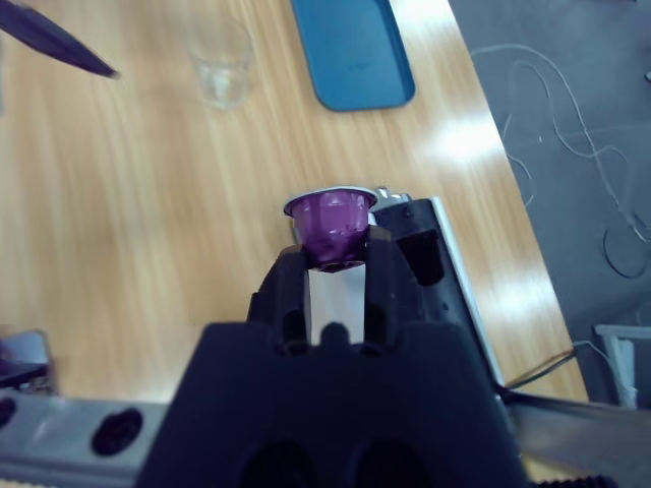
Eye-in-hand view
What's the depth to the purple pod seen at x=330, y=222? That's 11.4 cm.
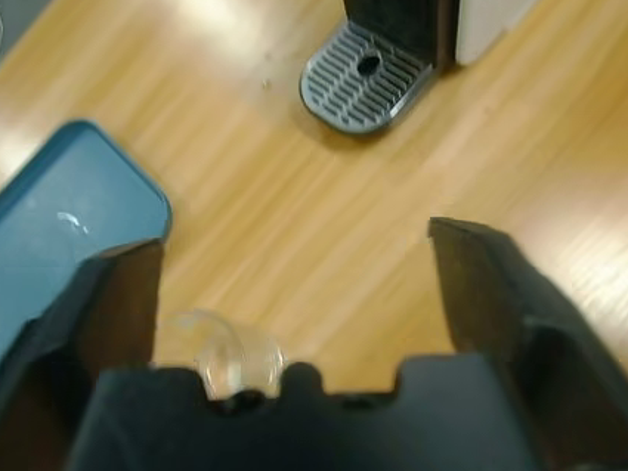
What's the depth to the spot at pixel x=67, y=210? That's 40.2 cm.
